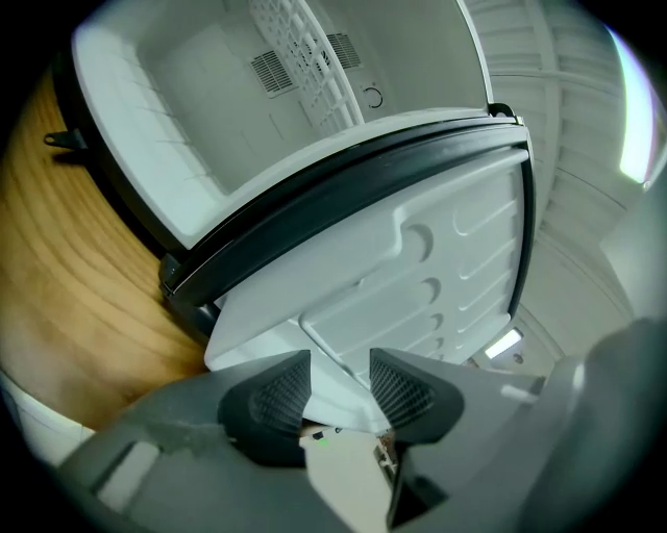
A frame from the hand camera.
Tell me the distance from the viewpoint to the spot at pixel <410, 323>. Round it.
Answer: 17 centimeters.
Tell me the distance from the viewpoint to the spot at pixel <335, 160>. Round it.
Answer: 9 centimeters.
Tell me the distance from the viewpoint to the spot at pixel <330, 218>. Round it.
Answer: 9 centimeters.
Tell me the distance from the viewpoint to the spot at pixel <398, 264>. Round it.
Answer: 14 centimeters.
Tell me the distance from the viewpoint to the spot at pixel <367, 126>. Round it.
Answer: 12 centimeters.
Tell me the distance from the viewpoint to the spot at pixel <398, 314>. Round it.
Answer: 16 centimeters.
